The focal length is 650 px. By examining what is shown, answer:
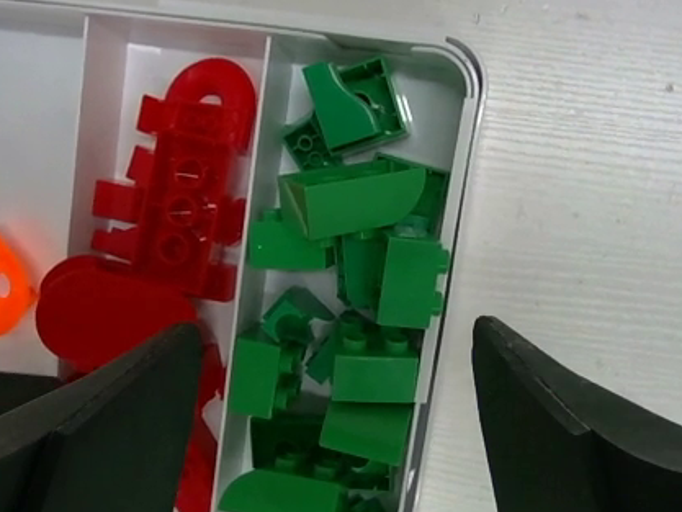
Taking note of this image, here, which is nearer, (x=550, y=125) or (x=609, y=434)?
(x=609, y=434)

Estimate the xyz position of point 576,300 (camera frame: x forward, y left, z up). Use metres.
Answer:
(0.276, -0.102, -0.019)

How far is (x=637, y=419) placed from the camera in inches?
3.37

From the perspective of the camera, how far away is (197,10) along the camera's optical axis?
29.6cm

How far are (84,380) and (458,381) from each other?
0.208 m

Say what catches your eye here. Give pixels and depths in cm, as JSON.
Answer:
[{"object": "tray", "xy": [470, 98], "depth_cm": 22.9}]

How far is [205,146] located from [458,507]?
0.196 meters

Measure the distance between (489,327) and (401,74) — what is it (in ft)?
0.536

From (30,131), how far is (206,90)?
96mm

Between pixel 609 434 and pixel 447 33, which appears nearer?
pixel 609 434

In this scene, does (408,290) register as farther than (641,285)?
No

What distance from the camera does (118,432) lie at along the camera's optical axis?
0.100m

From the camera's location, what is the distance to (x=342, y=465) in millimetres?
269

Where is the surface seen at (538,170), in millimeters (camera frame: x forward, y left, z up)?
(275, -85, 36)

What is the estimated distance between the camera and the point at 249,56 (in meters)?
0.280

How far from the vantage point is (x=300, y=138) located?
26.4 centimetres

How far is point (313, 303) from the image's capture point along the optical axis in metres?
0.279

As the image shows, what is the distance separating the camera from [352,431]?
245mm
